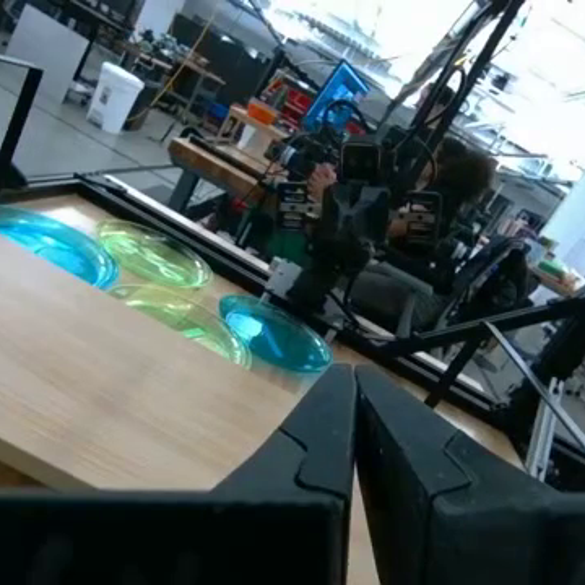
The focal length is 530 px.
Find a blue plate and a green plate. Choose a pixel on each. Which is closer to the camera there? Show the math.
Blue plate: at (38, 233), depth ≈ 55.2 cm
Green plate: at (147, 252), depth ≈ 68.3 cm
Compare the depths: 55.2 < 68.3
Closer: blue plate
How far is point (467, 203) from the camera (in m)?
1.775
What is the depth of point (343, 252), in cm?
72.8
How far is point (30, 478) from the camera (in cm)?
28.4
